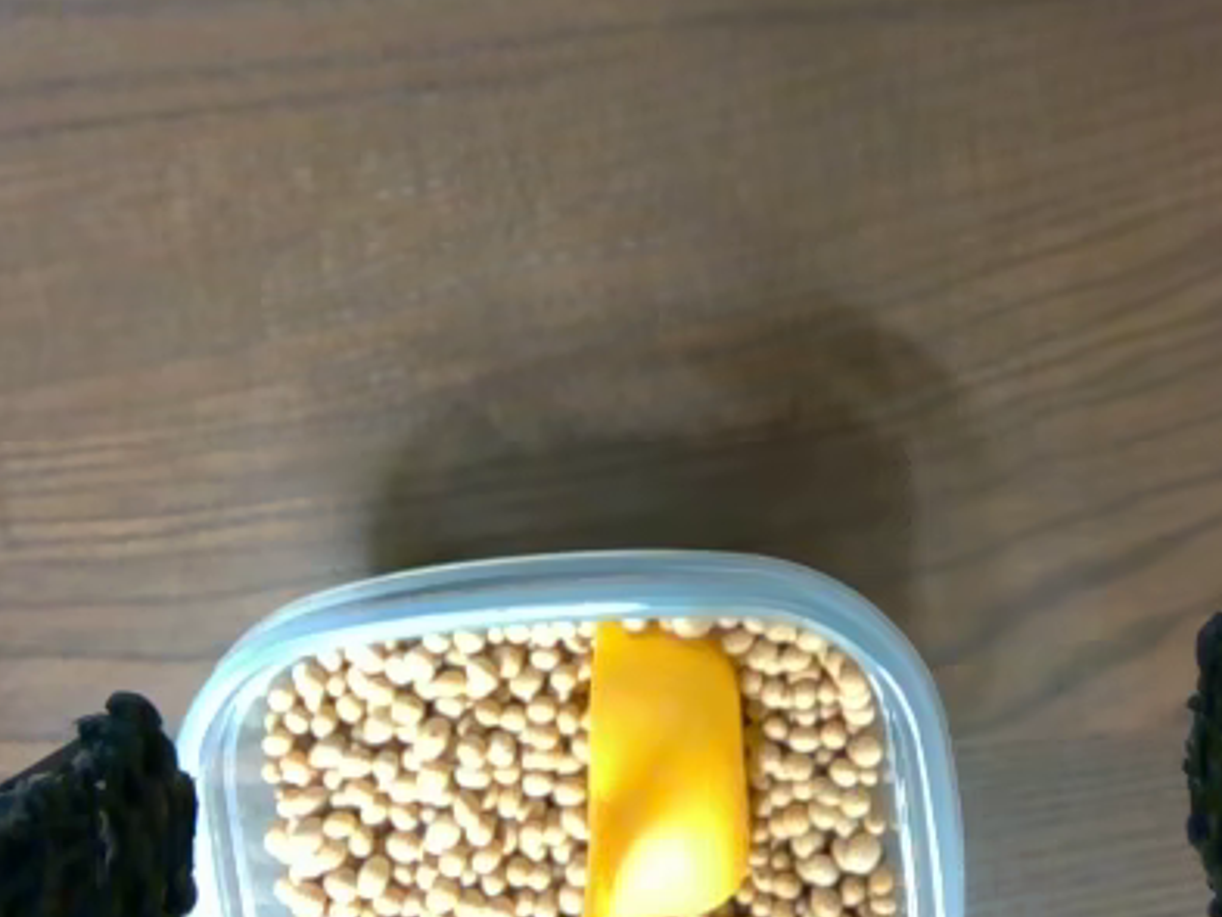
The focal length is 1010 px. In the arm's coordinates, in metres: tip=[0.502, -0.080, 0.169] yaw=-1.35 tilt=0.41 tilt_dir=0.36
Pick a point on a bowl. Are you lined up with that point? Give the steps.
Bowl: at (586, 585)
Going straight down, the gripper lands at: (687, 556)
Gap right in the picture ≈ -0.021 m
Gap up in the picture ≈ -0.007 m
Picture right, in the arm's axes = (cos(yaw), sin(yaw)) = (cos(-1.35), sin(-1.35)) = (0.219, -0.976)
Picture up, in the arm's axes = (-sin(yaw), cos(yaw)) = (0.976, 0.219)
Move = gap right × picture right + gap up × picture up = -0.021 × (0.219, -0.976) + (-0.007) × (0.976, 0.219) = (-0.011, 0.019) m
New position = tip + move = (0.502, -0.080) + (-0.011, 0.019) = (0.491, -0.061) m
Length of the move = √((-0.011)² + 0.019²) = 0.022 m
Lined up (within 0.02 m)? 0.022 ≥ 0.02, so no
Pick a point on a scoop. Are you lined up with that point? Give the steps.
Scoop: at (670, 781)
Going straight down, the gripper lands at: (687, 556)
Gap right in the picture ≈ -0.004 m
Gap up in the picture ≈ -0.046 m
Picture right, in the arm's axes = (cos(yaw), sin(yaw)) = (cos(-1.35), sin(-1.35)) = (0.219, -0.976)
Picture up, in the arm's axes = (-sin(yaw), cos(yaw)) = (0.976, 0.219)
Move = gap right × picture right + gap up × picture up = -0.004 × (0.219, -0.976) + (-0.046) × (0.976, 0.219) = (-0.046, -0.006) m
New position = tip + move = (0.502, -0.080) + (-0.046, -0.006) = (0.456, -0.086) m
Length of the move = √((-0.046)² + (-0.006)²) = 0.046 m
Lined up (within 0.02 m)? 0.046 ≥ 0.02, so no
